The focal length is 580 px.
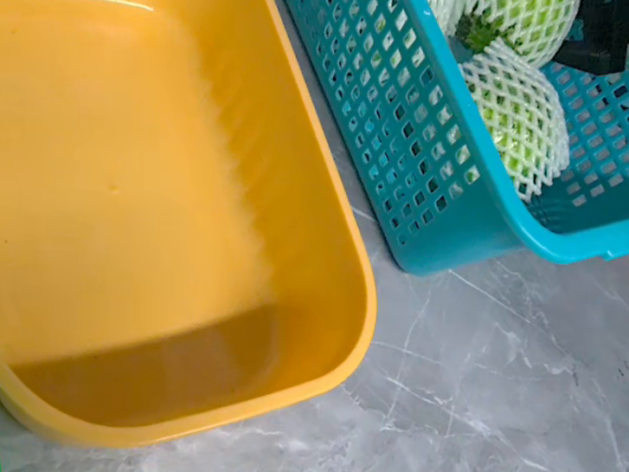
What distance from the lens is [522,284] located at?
0.434m

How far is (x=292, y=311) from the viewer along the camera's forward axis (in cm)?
29.2

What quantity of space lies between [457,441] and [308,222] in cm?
15.4

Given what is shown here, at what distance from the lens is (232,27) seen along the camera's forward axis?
325 mm

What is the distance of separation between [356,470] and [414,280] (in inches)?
5.08

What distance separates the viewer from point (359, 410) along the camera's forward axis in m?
0.305

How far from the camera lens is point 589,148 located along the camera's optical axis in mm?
477

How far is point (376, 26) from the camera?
0.337 metres

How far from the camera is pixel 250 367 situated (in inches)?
10.96

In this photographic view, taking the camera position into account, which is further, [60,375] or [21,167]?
[21,167]

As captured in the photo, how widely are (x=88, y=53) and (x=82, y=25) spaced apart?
0.016 metres

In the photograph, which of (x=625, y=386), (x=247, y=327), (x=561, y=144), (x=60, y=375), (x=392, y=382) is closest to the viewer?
(x=60, y=375)

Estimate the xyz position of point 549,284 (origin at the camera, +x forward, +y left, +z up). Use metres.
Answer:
(0.454, -0.176, -0.037)

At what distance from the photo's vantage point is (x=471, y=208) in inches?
11.72

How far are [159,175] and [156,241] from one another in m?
0.036

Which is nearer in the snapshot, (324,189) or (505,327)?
(324,189)

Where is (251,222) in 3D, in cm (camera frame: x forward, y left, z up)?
(31.3, 3.5, 0.5)

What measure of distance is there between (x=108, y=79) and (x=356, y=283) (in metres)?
0.167

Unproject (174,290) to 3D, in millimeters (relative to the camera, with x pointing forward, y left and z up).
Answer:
(275, 69, -26)

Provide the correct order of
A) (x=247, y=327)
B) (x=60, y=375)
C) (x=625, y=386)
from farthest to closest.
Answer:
1. (x=625, y=386)
2. (x=247, y=327)
3. (x=60, y=375)

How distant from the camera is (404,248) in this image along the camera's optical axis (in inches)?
14.04

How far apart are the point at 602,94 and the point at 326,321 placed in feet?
1.052
